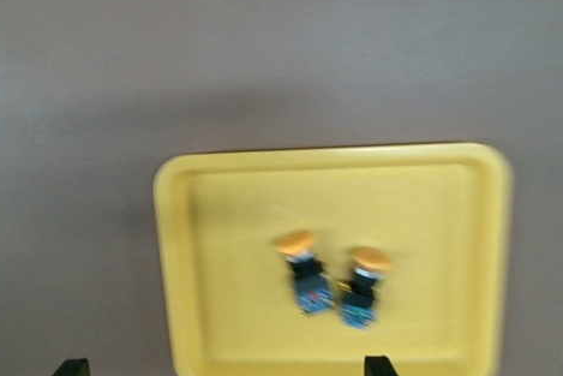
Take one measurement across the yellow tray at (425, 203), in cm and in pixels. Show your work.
Real span ≈ 34.0 cm
Edge pixels: (163, 269), (504, 269)
Span in pixels = 504 - 163 = 341 px
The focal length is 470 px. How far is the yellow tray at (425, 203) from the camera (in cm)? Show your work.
Depth = focal length × real span / span in pixels = 470 × 34.0 / 341 = 46.9 cm
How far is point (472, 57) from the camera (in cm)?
42.5
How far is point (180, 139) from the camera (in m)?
0.470
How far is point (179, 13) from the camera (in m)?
0.441
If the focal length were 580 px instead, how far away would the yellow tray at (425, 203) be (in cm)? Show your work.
Depth = focal length × real span / span in pixels = 580 × 34.0 / 341 = 57.8 cm
